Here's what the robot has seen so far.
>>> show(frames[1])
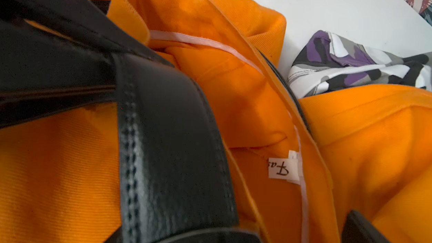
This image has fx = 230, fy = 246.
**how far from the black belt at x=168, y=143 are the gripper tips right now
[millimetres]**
49 mm away.

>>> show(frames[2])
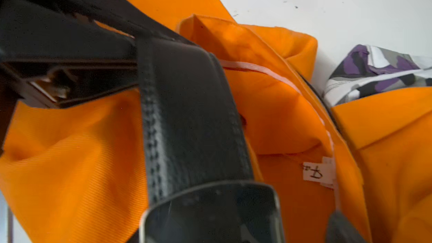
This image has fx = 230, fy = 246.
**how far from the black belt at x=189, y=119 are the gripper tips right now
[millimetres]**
My estimate: 48 mm.

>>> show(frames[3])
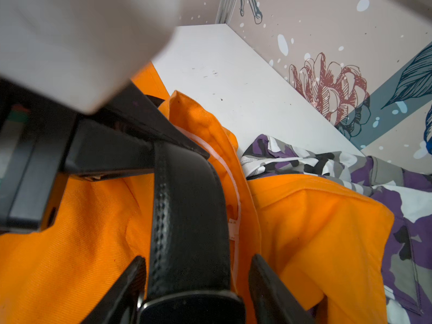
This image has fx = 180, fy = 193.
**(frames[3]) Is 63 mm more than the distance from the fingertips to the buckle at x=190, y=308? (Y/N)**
Y

